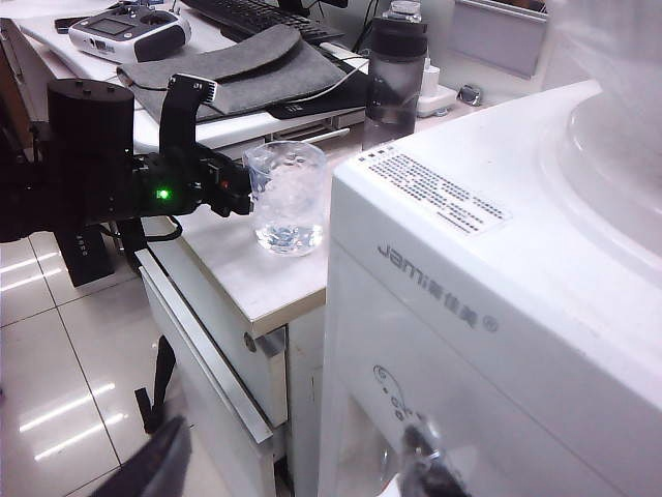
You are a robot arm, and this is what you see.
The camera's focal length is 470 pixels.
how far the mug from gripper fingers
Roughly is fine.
368 millimetres.
